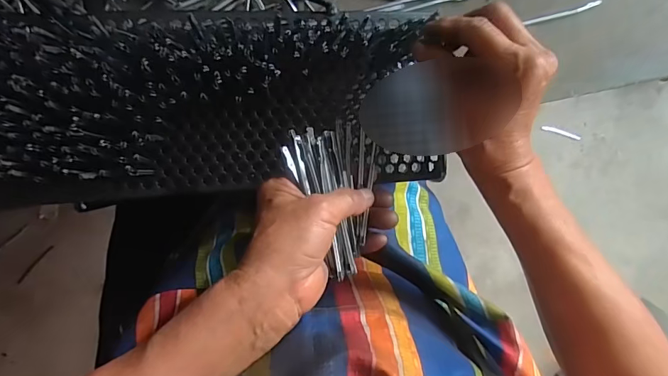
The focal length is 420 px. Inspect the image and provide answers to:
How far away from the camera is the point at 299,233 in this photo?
0.268 m

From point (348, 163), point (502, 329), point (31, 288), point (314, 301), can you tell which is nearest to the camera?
point (314, 301)

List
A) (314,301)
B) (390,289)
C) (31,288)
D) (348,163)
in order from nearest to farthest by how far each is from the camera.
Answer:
(314,301) < (348,163) < (390,289) < (31,288)

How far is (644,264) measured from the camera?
1039 mm

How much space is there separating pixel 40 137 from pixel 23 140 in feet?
0.041

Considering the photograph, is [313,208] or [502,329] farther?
[502,329]

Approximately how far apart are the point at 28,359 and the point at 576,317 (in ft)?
3.548

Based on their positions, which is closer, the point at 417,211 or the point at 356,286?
the point at 356,286

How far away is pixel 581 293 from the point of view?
287mm

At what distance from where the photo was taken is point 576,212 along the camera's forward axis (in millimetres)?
1041

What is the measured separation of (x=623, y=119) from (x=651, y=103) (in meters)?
0.076

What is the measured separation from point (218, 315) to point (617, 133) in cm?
111.7

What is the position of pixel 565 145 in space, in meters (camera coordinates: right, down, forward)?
(0.570, -0.105, 1.026)

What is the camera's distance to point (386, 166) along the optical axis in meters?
0.376

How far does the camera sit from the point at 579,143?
3.363 ft

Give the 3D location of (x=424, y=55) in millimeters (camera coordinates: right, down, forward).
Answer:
(66, -97, 306)

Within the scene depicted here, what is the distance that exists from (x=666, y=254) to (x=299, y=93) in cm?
113.8

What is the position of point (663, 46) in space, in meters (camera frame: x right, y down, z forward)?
(0.381, -0.163, 0.480)

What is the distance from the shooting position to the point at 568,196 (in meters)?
1.035

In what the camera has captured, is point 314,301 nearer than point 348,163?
Yes

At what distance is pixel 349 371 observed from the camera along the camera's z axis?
10.23 inches

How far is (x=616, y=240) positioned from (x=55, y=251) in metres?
1.319

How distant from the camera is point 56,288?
3.071ft
